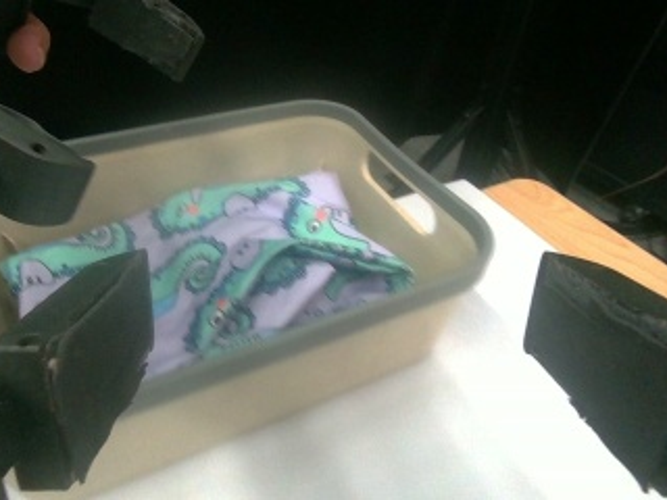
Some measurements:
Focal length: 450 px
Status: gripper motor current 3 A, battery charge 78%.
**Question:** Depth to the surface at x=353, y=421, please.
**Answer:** 25.1 cm

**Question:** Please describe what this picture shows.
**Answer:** A robot gripper is near a beige plastic bin with a gray-green rim, which holds a purple cloth with green seahorses and sits on a white surface.

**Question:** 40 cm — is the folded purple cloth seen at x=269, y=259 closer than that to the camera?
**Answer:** yes

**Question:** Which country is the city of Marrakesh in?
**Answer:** Morocco.

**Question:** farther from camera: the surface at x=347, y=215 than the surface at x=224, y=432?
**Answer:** yes

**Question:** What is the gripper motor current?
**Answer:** The gripper motor current is 3 A.

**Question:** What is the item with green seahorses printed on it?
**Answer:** A piece of purple fabric.

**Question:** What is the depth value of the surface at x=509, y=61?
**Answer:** 119.4 cm

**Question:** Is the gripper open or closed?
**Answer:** It is open.

